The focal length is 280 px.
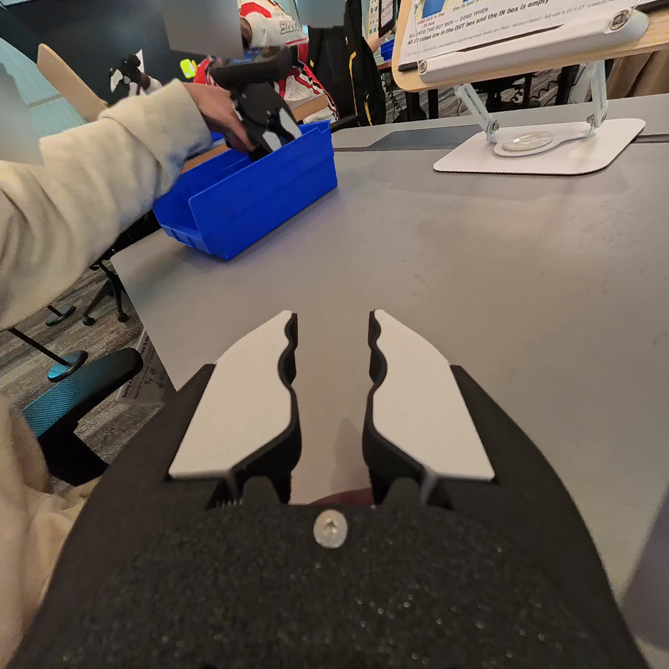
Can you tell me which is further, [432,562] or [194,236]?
[194,236]

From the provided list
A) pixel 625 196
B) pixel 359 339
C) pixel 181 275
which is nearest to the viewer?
pixel 359 339

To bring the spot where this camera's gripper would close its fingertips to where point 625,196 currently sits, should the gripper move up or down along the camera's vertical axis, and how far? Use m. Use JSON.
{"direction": "up", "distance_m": 0.129}

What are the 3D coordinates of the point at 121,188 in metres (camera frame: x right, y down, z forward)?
(-0.294, -0.201, 0.387)

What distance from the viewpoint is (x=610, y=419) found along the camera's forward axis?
0.157m

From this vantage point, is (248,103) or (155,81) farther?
(155,81)

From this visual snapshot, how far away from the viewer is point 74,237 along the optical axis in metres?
0.364

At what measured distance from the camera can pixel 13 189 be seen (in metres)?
0.319

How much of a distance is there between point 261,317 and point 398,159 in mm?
447

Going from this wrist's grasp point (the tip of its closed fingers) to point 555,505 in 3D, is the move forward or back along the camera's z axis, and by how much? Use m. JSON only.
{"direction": "back", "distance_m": 0.087}

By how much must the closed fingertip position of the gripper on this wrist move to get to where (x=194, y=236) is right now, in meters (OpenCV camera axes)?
(-0.211, -0.138, 0.280)

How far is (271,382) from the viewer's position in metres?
0.085

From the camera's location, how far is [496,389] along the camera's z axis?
18.7 centimetres

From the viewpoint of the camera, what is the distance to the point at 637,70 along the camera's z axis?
1.015 m

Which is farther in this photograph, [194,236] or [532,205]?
[194,236]

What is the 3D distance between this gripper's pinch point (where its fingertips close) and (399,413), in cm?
7.6

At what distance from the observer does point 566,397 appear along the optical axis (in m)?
0.171

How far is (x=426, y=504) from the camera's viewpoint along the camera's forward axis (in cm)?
6.7

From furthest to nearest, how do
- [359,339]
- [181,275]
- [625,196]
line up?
[181,275] > [625,196] > [359,339]

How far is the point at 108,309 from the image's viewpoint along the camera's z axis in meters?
2.276

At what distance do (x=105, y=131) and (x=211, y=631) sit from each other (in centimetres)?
53.3

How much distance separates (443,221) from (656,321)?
22.3 cm

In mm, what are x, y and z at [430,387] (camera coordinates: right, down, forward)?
(29, 16, 84)

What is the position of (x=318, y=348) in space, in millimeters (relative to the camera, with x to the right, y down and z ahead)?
(-15, 13, 260)

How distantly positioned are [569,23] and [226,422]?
0.425 m

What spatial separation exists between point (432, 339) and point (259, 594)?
0.212 metres

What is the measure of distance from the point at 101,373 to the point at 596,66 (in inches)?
27.12
